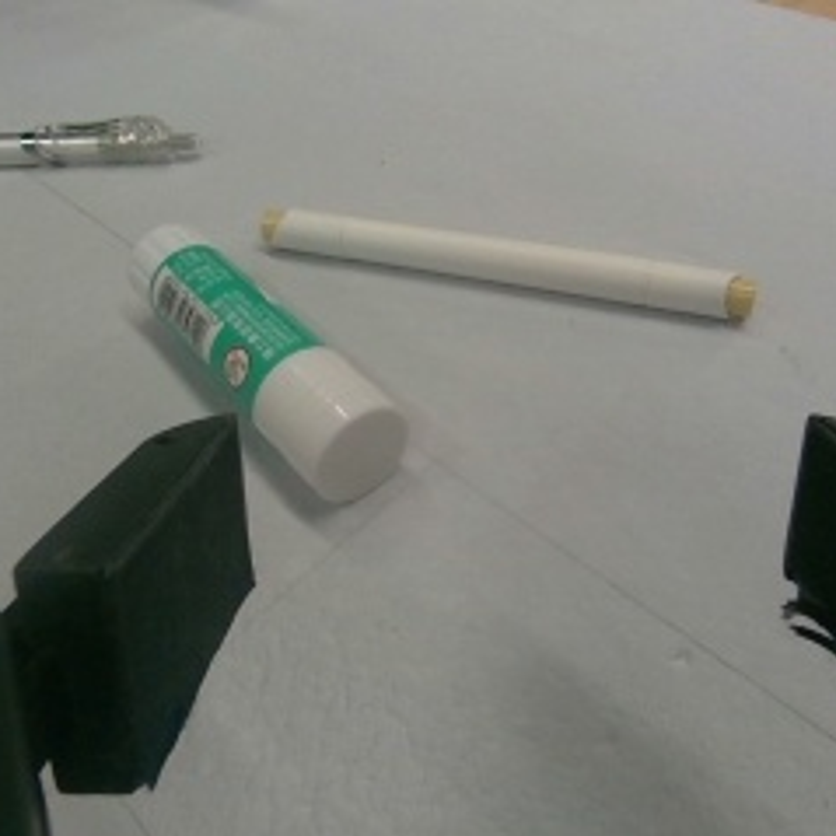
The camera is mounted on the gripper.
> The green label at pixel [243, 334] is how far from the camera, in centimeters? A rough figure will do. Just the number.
18
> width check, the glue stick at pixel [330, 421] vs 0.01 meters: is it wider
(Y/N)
Y
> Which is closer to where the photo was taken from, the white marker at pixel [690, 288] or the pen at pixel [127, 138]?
white marker
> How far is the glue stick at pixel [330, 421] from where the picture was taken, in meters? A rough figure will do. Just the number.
0.16
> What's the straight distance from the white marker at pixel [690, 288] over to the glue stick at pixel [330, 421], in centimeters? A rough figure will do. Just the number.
11
